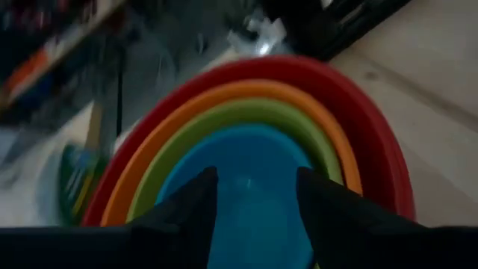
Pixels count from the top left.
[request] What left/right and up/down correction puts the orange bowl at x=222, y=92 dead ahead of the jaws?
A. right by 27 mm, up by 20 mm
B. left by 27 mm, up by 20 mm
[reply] B
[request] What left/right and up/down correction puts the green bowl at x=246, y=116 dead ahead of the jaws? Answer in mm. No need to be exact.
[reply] left by 6 mm, up by 3 mm
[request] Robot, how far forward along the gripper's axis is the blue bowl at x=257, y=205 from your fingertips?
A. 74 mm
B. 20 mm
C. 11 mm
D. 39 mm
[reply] A
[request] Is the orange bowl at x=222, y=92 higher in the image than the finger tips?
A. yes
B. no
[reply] A
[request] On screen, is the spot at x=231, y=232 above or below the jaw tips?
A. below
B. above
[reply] A
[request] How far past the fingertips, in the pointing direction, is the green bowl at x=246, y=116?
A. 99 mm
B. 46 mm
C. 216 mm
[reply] A
